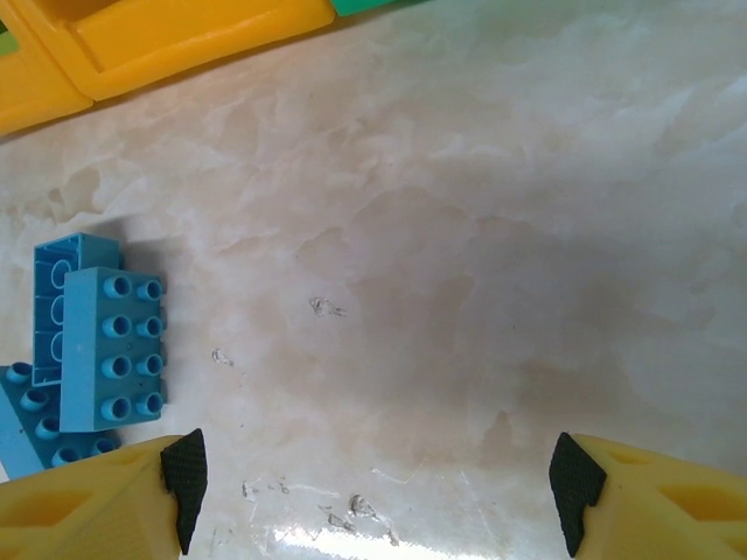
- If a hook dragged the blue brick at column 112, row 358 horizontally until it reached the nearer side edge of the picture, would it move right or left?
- Left
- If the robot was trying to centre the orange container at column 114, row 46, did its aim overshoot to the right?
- Yes
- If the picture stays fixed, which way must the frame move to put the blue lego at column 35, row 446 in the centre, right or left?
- Left
